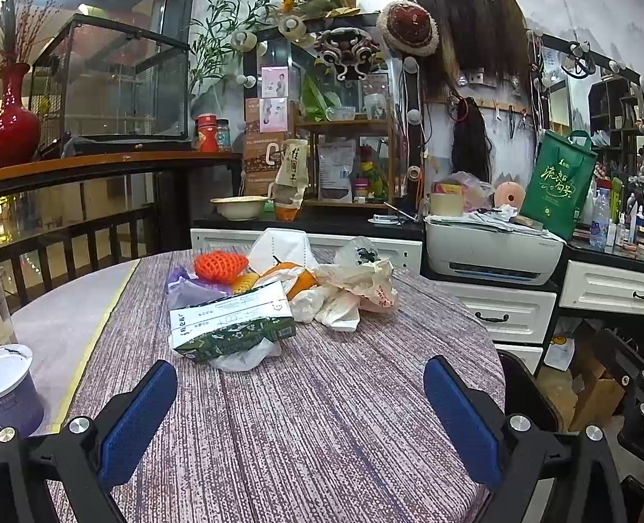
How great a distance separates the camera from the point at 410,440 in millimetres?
193

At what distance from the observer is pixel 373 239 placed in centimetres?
83.7

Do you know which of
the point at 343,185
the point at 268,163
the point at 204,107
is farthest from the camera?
the point at 204,107

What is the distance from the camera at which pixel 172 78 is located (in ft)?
3.45

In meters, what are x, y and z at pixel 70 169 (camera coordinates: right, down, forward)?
(-0.622, -0.242, 0.548)

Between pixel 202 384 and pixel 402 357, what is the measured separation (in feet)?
0.66

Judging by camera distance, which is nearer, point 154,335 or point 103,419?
point 103,419

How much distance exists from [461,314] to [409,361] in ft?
0.48

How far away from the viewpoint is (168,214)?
1442 millimetres

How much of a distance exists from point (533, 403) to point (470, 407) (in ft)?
1.79

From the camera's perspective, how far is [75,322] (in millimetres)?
334

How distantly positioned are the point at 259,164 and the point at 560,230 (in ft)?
3.63

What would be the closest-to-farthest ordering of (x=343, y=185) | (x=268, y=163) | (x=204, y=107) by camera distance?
(x=343, y=185), (x=268, y=163), (x=204, y=107)

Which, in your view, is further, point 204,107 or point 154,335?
point 204,107

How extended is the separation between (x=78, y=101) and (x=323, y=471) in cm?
126.3

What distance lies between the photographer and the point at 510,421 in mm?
64

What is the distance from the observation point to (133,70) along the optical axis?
3.275ft

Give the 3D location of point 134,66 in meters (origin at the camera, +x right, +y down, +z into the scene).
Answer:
(-0.832, -0.913, 0.997)

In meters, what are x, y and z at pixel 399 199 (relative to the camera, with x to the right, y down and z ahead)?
(0.283, -0.226, 1.081)

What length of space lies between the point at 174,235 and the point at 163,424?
4.734 ft

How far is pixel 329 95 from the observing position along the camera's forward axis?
1084mm

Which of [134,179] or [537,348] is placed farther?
[134,179]

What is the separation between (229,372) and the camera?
27.3 centimetres
